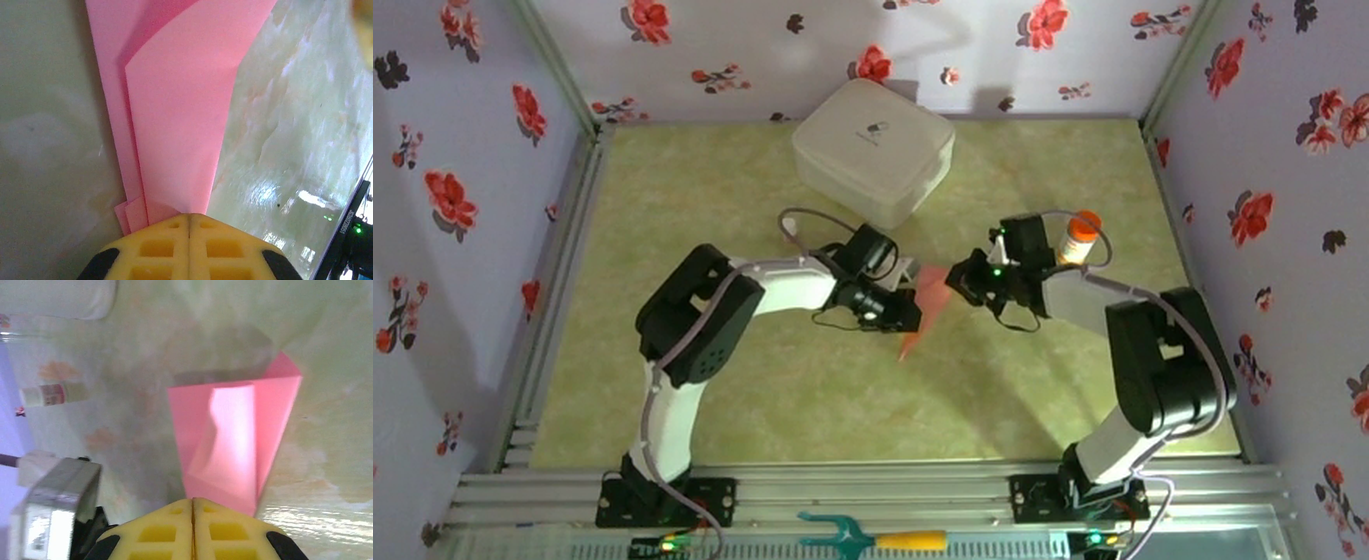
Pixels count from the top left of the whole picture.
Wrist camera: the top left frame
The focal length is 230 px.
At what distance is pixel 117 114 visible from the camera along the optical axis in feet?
0.21

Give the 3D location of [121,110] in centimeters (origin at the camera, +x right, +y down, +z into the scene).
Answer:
(-1.8, -0.8, 6.5)

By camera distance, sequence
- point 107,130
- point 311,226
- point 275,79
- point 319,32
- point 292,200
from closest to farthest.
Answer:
1. point 107,130
2. point 275,79
3. point 319,32
4. point 292,200
5. point 311,226

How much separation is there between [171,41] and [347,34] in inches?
7.54

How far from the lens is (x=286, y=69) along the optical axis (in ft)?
0.42

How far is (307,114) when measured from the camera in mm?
161

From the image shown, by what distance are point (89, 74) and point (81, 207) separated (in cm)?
3.7

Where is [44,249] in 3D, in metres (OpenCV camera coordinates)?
(-0.038, 0.029, 0.060)

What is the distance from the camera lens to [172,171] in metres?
0.08

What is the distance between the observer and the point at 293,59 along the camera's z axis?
0.436 feet

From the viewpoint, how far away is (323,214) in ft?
0.81

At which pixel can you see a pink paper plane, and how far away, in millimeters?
(175,116), 76 millimeters

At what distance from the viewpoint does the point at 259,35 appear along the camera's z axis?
4.17 inches

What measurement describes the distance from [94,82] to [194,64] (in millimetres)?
33

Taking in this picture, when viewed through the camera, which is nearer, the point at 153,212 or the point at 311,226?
the point at 153,212

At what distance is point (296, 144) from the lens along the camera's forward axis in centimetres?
15.9

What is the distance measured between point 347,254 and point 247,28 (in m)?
0.35

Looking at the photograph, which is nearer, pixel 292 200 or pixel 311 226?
pixel 292 200
